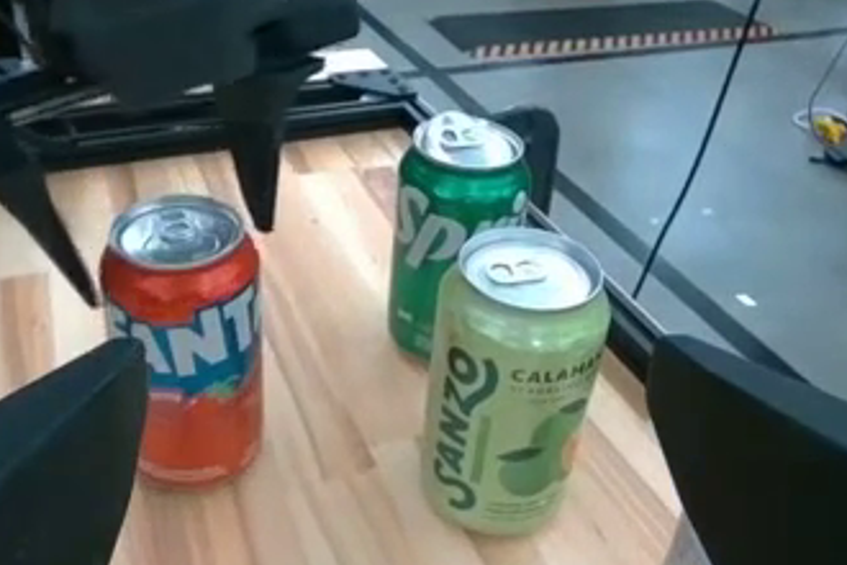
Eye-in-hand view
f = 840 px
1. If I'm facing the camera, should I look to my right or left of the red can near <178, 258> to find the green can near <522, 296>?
left
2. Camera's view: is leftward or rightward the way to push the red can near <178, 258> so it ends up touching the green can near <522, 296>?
rightward
